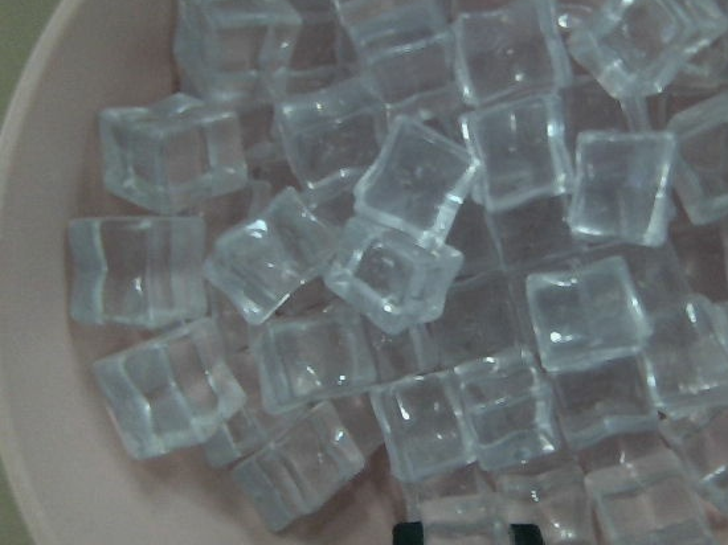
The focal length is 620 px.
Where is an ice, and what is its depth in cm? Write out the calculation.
Location: (136, 263)
Endpoints: (136, 217), (138, 326)
Span in pixels = √((138 − 136)² + (326 − 217)²) = 109 px
Physical span ≈ 2.4 cm
Distance from the camera = focal length × physical span / span in pixels = 620 × 2.4 / 109 = 13.7 cm
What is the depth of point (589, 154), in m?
0.143
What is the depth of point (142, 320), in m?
0.135
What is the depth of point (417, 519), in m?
0.157
